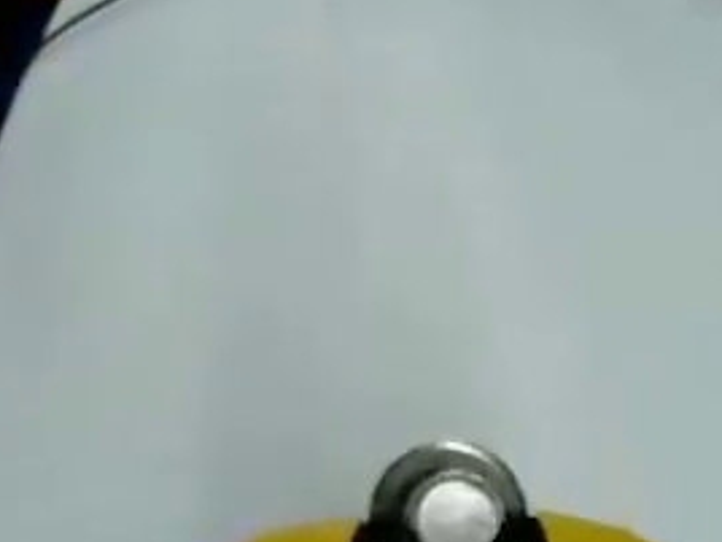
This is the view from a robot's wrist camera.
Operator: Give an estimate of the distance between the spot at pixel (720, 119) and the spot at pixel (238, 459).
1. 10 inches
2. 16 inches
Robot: 1
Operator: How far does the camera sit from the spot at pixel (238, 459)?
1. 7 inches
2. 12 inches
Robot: 1
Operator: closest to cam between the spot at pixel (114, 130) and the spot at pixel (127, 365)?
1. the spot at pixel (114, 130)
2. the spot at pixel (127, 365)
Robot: 2
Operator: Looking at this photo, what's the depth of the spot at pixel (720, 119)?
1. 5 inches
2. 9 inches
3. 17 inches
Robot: 2
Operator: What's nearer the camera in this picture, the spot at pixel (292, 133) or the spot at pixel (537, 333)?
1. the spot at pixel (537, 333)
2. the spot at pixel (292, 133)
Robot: 1
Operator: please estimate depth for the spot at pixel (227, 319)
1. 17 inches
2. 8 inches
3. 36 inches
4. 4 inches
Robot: 2
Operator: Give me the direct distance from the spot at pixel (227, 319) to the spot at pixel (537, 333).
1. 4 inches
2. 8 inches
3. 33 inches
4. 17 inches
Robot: 1
